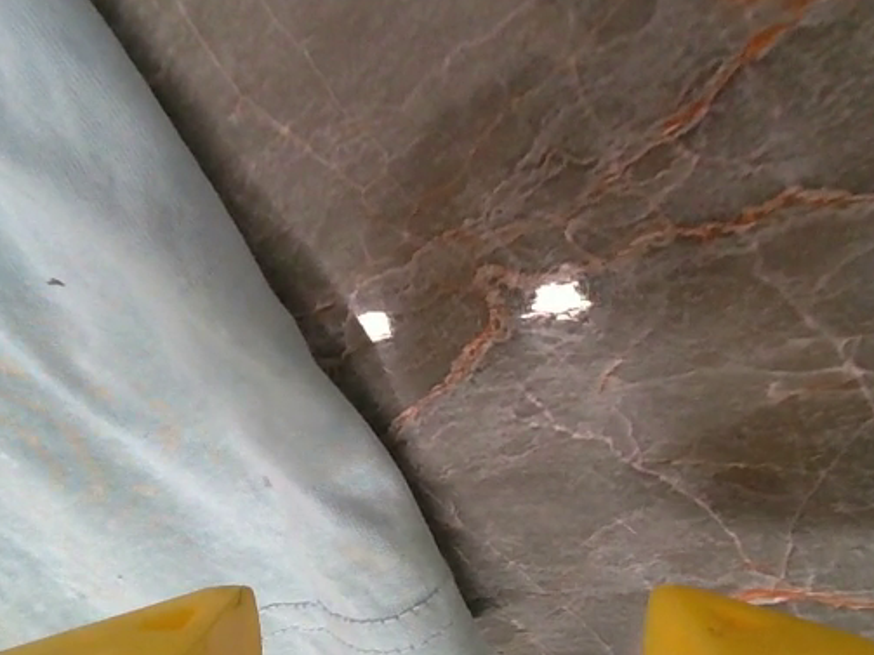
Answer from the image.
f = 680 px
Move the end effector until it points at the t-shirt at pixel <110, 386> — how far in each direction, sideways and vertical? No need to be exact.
58 millimeters to the left; 18 millimeters up
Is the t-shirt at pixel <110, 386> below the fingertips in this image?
no
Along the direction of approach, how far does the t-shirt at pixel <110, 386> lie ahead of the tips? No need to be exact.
around 34 millimeters
